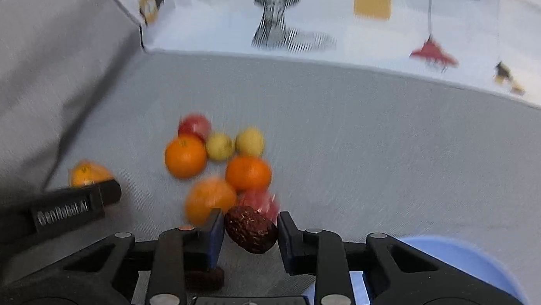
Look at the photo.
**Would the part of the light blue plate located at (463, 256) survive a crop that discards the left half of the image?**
yes

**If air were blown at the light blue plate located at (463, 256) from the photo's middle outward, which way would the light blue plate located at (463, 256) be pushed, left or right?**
right

